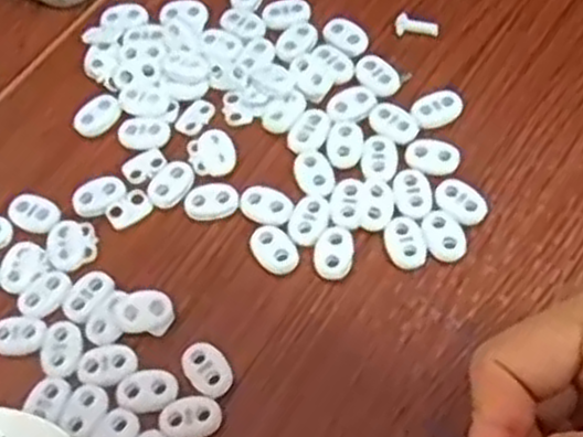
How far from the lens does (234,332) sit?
33.7cm

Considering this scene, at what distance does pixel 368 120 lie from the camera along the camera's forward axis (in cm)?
37.6

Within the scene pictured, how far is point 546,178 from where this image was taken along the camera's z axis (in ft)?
1.18

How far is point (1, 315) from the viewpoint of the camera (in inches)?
13.74

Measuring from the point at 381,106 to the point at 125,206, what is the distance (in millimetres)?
118

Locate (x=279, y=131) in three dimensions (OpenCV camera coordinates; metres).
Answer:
(-0.005, -0.038, 0.379)

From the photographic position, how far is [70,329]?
342 millimetres

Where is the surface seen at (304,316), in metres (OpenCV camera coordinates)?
(0.005, 0.038, 0.337)

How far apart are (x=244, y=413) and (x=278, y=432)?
0.01m

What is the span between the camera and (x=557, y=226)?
1.139 ft

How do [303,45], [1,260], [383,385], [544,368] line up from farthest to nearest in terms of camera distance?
[303,45]
[1,260]
[383,385]
[544,368]

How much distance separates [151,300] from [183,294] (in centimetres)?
1.7

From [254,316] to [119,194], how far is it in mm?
82

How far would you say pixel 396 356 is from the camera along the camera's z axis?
1.076 ft

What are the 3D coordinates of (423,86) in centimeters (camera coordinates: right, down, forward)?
(5.8, -5.8, 38.4)

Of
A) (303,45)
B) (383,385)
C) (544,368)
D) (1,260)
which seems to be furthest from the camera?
(303,45)

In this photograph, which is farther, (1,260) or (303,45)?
(303,45)

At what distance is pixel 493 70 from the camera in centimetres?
38.8

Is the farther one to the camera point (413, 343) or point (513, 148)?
point (513, 148)

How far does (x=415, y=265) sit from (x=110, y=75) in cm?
16.7

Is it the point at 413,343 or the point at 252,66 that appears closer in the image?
the point at 413,343

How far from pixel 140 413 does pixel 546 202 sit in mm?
182

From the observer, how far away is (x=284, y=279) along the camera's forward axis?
0.34 meters
